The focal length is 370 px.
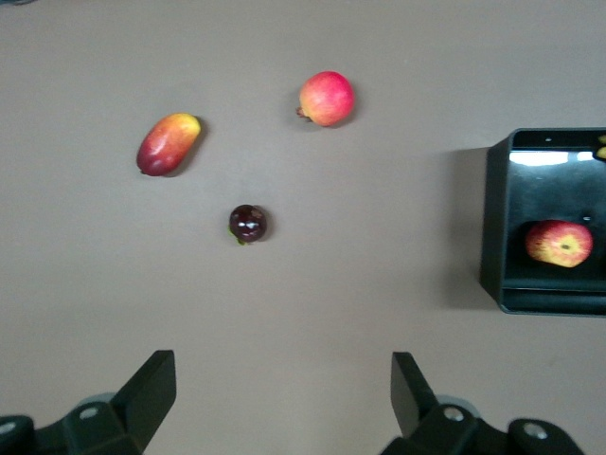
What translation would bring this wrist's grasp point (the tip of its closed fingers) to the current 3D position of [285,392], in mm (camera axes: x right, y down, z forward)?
(-26, 221, 479)

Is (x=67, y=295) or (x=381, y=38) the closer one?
(x=381, y=38)

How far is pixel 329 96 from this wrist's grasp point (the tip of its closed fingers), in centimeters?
43.4

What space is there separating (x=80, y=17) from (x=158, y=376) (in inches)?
28.37

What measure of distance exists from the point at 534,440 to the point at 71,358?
2.623ft

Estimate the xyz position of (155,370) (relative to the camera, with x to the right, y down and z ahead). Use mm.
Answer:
(-54, 50, 132)

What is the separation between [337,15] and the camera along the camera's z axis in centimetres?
57.0

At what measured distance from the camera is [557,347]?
0.582 metres

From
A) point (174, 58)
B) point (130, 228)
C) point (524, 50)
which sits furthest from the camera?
point (130, 228)

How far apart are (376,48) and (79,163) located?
21.38 inches

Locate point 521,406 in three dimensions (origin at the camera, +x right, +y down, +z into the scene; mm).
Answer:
(353, 287, 597)

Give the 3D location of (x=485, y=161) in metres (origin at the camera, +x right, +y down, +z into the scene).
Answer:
(0.278, -0.108, 0.566)

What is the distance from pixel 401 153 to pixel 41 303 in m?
0.704

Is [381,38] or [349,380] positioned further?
[349,380]

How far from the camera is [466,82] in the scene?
0.558 meters

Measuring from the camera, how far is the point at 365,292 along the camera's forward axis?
60.9cm

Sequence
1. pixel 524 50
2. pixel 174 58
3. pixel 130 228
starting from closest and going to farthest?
pixel 524 50 → pixel 174 58 → pixel 130 228

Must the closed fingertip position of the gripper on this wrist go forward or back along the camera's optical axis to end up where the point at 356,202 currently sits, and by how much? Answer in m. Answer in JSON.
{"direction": "forward", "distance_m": 0.431}

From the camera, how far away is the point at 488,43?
0.548 metres

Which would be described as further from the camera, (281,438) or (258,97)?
(281,438)

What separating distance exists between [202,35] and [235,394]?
61.8cm

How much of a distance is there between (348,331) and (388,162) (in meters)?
0.286

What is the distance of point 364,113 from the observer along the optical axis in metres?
0.580

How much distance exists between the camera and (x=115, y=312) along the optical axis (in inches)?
26.23

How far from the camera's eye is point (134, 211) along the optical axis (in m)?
0.643

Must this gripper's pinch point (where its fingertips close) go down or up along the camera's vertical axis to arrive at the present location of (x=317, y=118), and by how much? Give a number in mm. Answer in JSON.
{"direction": "up", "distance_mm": 228}

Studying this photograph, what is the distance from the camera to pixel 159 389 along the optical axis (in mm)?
135
